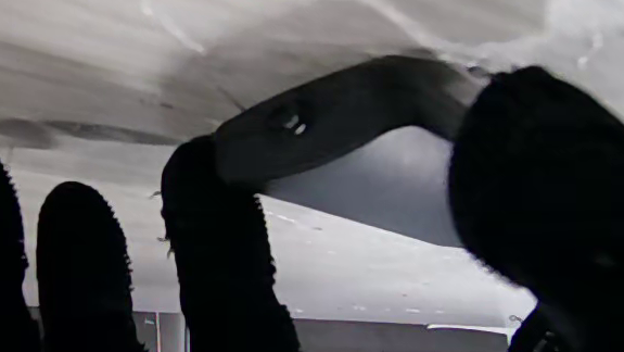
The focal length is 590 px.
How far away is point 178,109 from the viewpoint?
0.100 m

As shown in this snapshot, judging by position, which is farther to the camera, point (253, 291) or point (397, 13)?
point (253, 291)

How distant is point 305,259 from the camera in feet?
0.856

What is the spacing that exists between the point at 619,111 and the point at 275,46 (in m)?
0.070

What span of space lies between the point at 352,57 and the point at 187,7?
24mm

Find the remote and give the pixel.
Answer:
(348, 135)

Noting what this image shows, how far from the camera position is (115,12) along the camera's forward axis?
73 mm

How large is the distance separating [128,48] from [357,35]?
3.2 cm

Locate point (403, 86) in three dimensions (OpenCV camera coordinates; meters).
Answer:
(0.011, -0.012, 0.085)

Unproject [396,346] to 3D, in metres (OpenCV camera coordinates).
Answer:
(0.087, 0.188, 0.699)

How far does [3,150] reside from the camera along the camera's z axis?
0.370ft

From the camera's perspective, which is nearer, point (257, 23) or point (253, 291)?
point (257, 23)

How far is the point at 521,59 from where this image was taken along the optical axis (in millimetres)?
100

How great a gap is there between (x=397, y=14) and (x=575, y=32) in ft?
0.088

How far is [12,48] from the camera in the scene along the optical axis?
0.077 meters

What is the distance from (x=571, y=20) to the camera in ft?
0.297

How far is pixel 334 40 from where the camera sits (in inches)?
3.35
